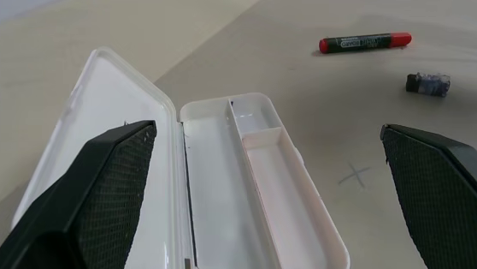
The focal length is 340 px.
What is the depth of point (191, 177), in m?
0.27
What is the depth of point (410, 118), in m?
0.34
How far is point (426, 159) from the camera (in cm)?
7.8
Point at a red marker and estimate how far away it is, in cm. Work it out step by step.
Pixel: (364, 41)
Endpoints: (318, 46), (410, 39)
Span in the image = sqrt((410 - 318)^2 + (46 - 39)^2) = 92 px
Physical span: about 12.9 cm
Depth = focal length * physical span / span in the image = 340 * 12.9 / 92 = 47.7 cm
